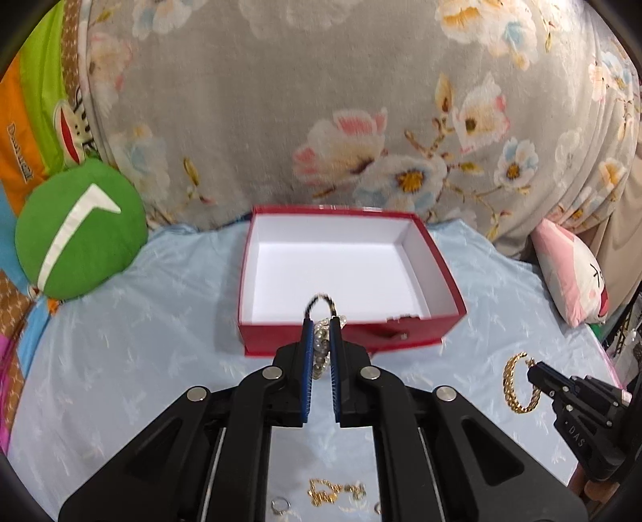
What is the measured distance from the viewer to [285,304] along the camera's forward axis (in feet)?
1.332

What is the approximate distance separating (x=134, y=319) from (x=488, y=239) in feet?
2.886

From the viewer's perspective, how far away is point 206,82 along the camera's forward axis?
31.3cm

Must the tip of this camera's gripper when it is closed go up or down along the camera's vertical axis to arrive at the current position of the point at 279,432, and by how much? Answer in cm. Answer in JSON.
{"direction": "down", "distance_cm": 17.7}

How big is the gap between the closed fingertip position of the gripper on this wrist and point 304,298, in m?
0.291

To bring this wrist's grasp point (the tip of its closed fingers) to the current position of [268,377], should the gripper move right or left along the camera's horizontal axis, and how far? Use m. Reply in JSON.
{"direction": "left", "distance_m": 0.017}

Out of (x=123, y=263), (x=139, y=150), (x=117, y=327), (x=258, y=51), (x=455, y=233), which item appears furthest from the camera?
(x=455, y=233)

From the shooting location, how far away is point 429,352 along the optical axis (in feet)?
1.200

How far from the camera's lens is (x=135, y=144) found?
372mm

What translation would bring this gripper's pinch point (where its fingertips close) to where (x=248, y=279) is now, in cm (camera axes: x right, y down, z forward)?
(-11.2, -0.6, 24.3)

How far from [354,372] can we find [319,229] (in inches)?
16.61

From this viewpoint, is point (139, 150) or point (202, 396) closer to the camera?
point (202, 396)

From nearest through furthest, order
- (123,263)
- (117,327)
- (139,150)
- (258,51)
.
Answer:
(258,51) < (117,327) < (139,150) < (123,263)

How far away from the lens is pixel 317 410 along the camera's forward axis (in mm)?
278

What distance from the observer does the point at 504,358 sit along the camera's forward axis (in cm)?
35.1

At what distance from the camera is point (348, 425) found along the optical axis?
67mm

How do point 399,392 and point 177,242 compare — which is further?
point 177,242

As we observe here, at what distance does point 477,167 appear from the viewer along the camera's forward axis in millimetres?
479

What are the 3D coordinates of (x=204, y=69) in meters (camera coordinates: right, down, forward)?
(-0.201, -0.328, 0.293)

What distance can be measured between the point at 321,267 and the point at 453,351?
0.963ft

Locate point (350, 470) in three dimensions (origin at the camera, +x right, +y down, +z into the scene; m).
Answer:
(0.036, 0.250, 0.215)

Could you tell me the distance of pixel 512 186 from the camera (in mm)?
503

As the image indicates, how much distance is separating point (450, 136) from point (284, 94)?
1.130 ft

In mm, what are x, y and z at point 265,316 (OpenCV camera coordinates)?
(-89, 90, 386)

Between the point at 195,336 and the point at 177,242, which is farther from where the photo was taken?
the point at 177,242

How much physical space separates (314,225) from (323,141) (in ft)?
0.541

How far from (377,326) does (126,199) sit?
23.07 inches
